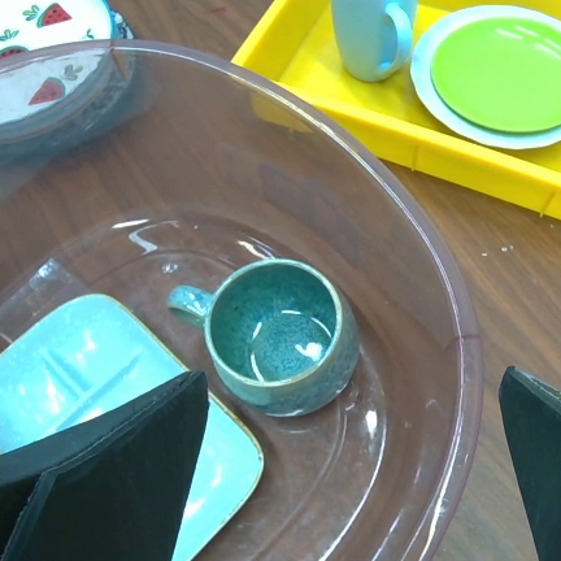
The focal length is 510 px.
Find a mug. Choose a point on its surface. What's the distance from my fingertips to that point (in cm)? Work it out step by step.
Where the fingertips would meet: pixel (352, 381), depth ≈ 14.9 cm
Mug: pixel (278, 325), depth ≈ 40.4 cm
Forward = object depth - fingertip depth = 40.4 - 14.9 = 25.5 cm
Right of the fingertips ≈ -6.0 cm
Down from the fingertips ≈ -1.3 cm
Distance = √(forward² + right² + down²) = √(25.5² + (-6.0)² + (-1.3)²) = 26.2 cm
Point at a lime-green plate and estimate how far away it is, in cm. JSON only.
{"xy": [512, 74], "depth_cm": 48.4}
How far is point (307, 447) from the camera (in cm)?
39.0
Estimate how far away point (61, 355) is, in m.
0.401
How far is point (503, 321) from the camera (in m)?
0.429
